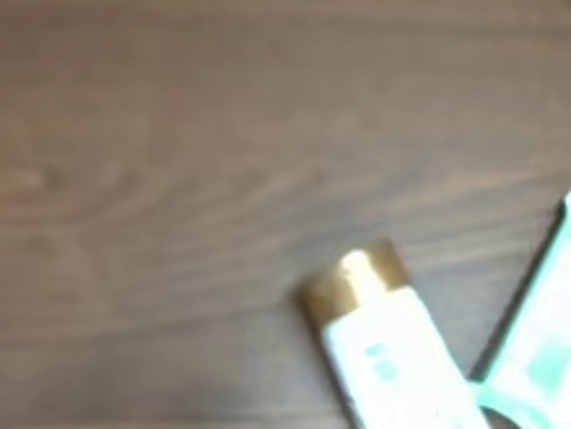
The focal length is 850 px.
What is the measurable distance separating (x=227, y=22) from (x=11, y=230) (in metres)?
0.151

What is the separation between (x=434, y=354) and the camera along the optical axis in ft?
1.255

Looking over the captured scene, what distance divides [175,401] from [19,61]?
187mm

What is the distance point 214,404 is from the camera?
1.371 feet

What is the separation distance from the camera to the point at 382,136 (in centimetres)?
46.1

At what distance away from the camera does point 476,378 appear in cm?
42.1

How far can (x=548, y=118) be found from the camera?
0.468 metres

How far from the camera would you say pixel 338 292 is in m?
0.388

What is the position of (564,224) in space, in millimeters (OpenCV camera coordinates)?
(147, 5, 430)

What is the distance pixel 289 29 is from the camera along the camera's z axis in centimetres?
47.7

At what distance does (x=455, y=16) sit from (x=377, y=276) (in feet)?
0.592

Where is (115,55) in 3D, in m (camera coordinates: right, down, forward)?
(-0.082, -0.080, 0.469)

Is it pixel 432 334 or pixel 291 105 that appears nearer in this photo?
pixel 432 334

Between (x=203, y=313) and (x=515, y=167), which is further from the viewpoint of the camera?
(x=515, y=167)

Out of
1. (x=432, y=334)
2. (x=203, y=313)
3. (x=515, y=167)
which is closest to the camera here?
(x=432, y=334)

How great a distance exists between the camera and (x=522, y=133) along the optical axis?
1.524 ft

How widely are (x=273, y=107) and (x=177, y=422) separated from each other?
0.549 feet

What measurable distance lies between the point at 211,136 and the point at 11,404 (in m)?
0.158

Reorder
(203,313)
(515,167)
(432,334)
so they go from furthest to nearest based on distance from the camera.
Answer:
(515,167) > (203,313) > (432,334)

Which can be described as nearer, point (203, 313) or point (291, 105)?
point (203, 313)

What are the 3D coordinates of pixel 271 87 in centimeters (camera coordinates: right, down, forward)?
(-0.5, -6.7, 46.7)

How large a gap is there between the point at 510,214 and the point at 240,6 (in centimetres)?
18.3

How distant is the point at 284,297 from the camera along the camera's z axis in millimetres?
434
